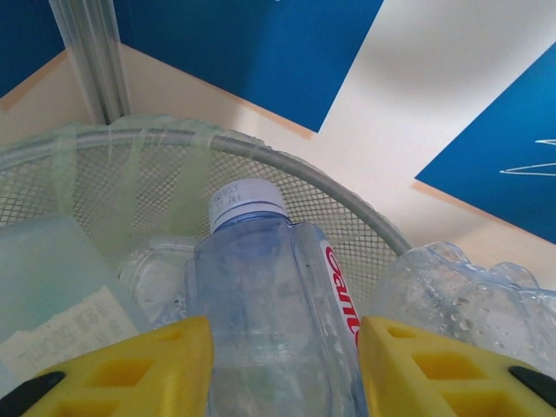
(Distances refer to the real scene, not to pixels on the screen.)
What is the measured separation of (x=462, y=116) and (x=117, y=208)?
29.7 centimetres

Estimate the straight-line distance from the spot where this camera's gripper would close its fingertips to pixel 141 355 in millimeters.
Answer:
38

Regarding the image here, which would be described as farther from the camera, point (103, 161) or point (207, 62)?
point (207, 62)

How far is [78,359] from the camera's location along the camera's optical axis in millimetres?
69

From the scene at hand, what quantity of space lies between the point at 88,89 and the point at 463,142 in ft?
1.414

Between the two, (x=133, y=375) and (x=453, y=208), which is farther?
(x=453, y=208)

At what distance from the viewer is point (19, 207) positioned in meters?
0.149

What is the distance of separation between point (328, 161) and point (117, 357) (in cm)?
37.5

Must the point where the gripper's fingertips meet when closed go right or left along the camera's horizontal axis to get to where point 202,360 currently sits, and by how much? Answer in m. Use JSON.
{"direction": "left", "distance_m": 0.021}

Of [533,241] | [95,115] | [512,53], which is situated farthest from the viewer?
[95,115]

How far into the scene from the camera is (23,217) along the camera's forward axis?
15.2 cm

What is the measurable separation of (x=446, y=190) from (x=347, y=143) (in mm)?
125

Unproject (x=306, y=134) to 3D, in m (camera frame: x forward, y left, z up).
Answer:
(0.400, -0.032, 0.086)

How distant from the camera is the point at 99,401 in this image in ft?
0.191

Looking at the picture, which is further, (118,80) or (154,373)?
(118,80)

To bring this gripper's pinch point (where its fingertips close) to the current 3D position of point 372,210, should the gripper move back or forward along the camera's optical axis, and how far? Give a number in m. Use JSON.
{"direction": "forward", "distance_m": 0.071}

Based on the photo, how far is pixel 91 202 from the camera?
170 mm

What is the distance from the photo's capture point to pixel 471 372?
0.065 m

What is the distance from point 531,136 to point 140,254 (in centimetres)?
33.8

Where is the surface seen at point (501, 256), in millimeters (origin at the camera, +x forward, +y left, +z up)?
(441, -291, -64)

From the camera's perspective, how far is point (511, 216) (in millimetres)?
383

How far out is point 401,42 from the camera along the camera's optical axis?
0.279 metres

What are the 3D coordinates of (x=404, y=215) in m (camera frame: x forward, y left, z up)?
(0.448, -0.165, -0.009)

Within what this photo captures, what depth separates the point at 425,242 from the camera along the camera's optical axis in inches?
18.84

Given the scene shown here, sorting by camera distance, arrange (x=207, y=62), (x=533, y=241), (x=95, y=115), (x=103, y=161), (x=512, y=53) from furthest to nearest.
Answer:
(x=95, y=115) > (x=533, y=241) > (x=207, y=62) > (x=512, y=53) > (x=103, y=161)

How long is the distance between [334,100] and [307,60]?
0.049m

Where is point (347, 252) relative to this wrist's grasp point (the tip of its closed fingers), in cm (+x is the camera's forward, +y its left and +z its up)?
(8.5, -3.4, 1.2)
